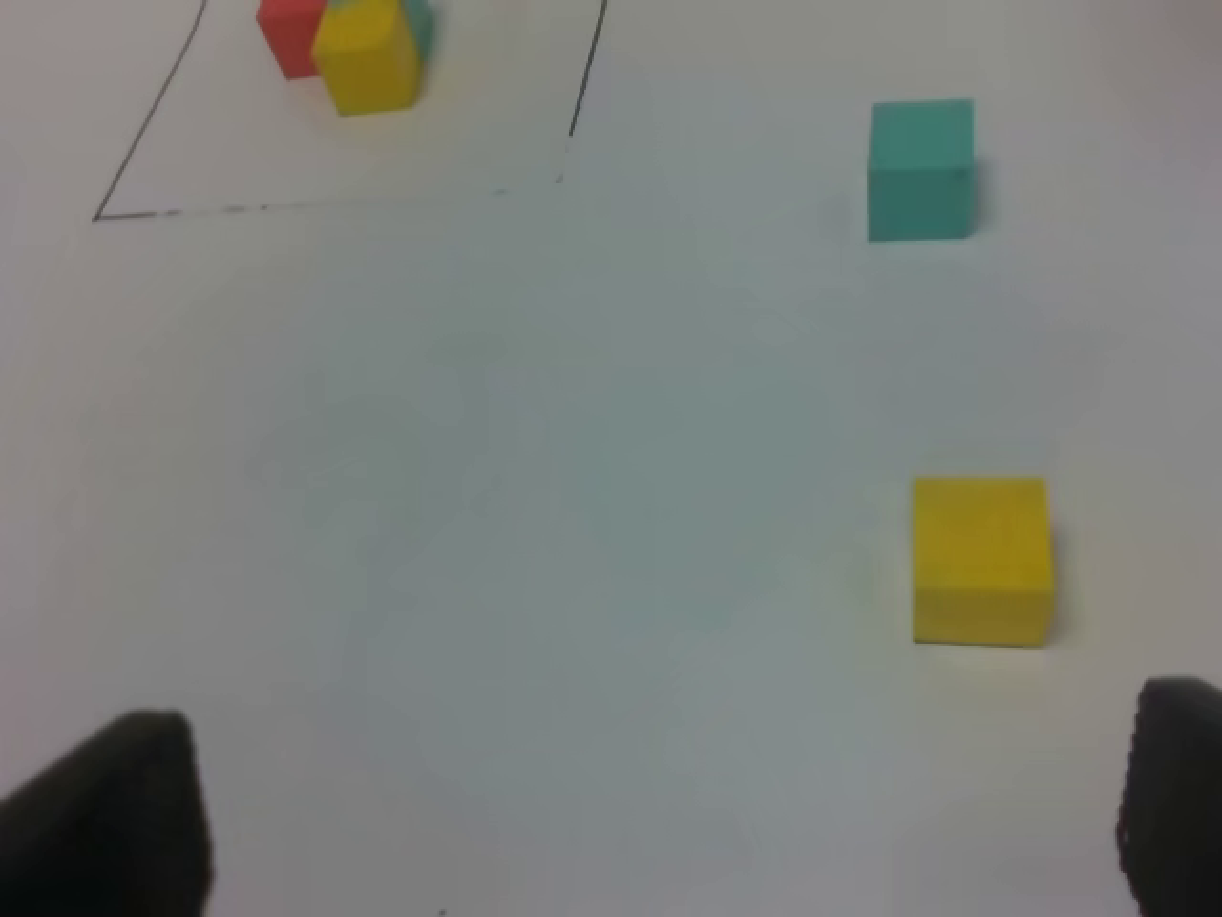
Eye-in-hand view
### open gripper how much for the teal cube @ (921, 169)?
My estimate is 3.9 cm.

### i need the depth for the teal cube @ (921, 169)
Close to 43.6 cm.

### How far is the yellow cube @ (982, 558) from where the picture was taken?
33.8 cm from the camera.

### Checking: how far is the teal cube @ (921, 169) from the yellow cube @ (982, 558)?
Around 16.8 cm.

